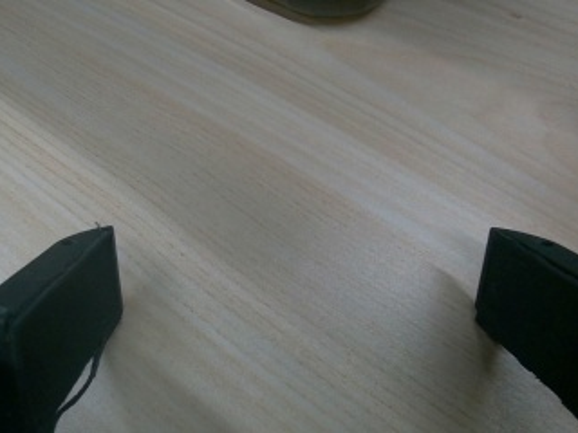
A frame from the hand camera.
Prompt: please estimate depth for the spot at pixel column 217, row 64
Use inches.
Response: 5.4 inches

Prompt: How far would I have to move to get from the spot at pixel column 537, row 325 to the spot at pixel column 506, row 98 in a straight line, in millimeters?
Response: 92 millimeters

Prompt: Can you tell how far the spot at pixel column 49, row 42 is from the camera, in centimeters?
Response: 13.9 centimeters

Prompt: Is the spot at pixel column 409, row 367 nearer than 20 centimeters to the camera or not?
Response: Yep

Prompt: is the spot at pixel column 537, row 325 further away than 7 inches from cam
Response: Nope

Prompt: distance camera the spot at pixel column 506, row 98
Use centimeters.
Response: 13.7 centimeters

